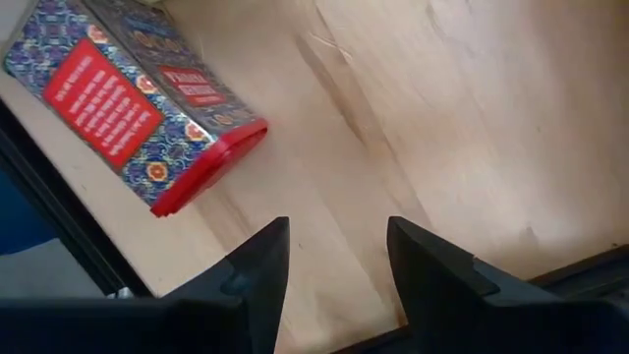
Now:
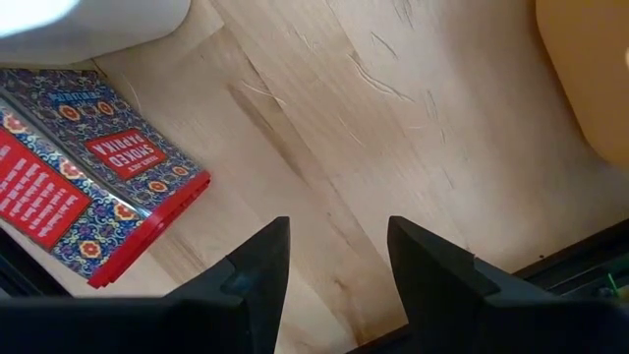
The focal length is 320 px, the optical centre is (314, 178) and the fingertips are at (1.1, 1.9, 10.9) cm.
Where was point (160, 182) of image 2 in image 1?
[224, 117]
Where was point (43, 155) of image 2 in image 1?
[122, 67]
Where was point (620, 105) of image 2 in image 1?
out of view
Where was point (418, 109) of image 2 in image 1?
[492, 72]
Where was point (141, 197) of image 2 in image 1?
[209, 123]
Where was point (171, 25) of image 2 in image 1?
out of view
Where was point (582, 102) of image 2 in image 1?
out of view
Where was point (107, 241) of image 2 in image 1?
[175, 163]
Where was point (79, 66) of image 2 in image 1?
[150, 4]
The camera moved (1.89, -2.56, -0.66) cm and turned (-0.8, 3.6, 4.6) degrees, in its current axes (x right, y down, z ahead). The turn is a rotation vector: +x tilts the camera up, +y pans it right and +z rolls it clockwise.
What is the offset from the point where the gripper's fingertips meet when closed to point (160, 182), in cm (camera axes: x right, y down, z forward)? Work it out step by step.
In image 1: (224, 117)
Lens distortion: small
Without the rotation = (224, 117) rotated by (0.8, -3.6, -4.6) degrees = (197, 119)
Shift in y = 119 - 182 = -63 px
Pixels from centre = 119 - 178 = -59 px
Depth = (focal length * move down - pixels from centre * move ahead) / shift = (320 * (-2.56) - (-59) * (-0.66)) / (-63) = (-819.2 - 38.94) / (-63) = -858.14 / (-63) = 13.6 cm
Right of the camera = (x - centre x) * depth / focal length = (160 - 314) * 13.6 / 320 = -6.5 cm
Down from the camera = (y - centre y) * depth / focal length = (182 - 178) * 13.6 / 320 = 0.2 cm
Offset = (right, down, depth) - fingertips = (-6.5, 0.2, 13.6) - (1.1, 1.9, 10.9) = (-7.6, -1.7, 2.7) cm
Between the fingers? no
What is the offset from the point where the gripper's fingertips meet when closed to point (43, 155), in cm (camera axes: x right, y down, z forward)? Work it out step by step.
In image 1: (122, 67)
Lens distortion: small
Without the rotation = (122, 67) rotated by (0.8, -3.6, -4.6) degrees = (84, 75)
Shift in y = 75 - 155 = -80 px
Pixels from centre = 75 - 178 = -103 px
Depth = (focal length * move down - pixels from centre * move ahead) / shift = (320 * (-2.56) - (-103) * (-0.66)) / (-80) = (-819.2 - 67.98) / (-80) = -887.18 / (-80) = 11.1 cm
Right of the camera = (x - centre x) * depth / focal length = (43 - 314) * 11.1 / 320 = -9.4 cm
Down from the camera = (y - centre y) * depth / focal length = (155 - 178) * 11.1 / 320 = -0.8 cm
Offset = (right, down, depth) - fingertips = (-9.4, -0.8, 11.1) - (1.1, 1.9, 10.9) = (-10.5, -2.7, 0.2) cm
Between the fingers? no
